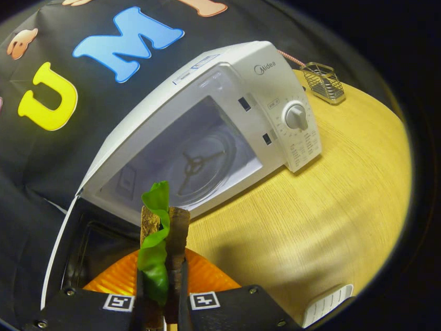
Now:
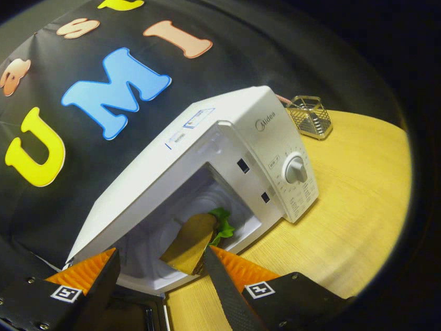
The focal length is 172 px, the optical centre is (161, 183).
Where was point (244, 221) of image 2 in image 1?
[247, 161]
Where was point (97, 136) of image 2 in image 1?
[109, 80]
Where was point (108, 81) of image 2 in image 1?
[119, 34]
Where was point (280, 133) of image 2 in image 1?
[281, 80]
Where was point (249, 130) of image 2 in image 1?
[248, 73]
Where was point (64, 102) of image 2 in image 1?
[75, 54]
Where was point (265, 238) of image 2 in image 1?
[265, 183]
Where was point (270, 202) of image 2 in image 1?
[271, 145]
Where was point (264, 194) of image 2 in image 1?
[266, 135]
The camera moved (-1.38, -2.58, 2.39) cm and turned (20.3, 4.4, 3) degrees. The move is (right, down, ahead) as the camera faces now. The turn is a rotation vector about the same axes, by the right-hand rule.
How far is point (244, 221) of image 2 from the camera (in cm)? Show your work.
In image 1: (247, 161)
Lens distortion: too large to triangulate
Estimated depth ≈ 28.2 cm
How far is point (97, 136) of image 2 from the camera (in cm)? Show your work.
In image 1: (109, 80)
Lens distortion: too large to triangulate
Estimated depth ≈ 58.2 cm
